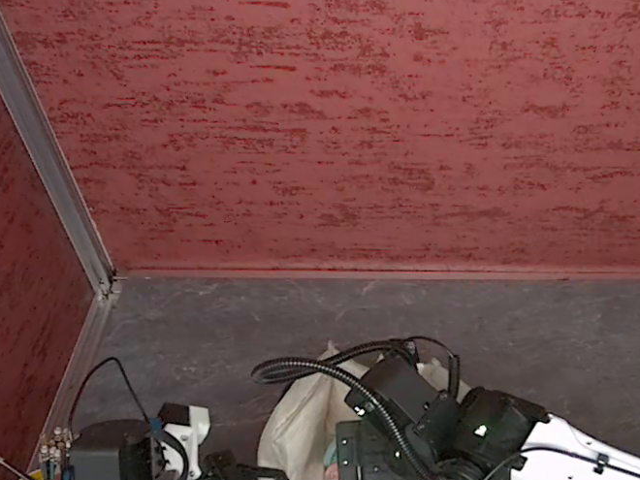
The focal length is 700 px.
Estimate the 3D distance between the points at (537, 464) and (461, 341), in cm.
63.0
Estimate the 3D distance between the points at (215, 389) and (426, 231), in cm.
43.3
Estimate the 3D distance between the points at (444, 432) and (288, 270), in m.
0.738
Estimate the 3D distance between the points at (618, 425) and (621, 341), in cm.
16.1
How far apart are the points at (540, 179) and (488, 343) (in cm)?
27.3
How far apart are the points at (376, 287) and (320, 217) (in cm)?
15.4
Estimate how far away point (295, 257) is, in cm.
124.5
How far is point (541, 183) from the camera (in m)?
1.110
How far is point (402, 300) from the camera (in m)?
1.204
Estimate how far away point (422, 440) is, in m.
0.586
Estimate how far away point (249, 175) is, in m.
1.099
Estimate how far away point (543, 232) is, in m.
1.189
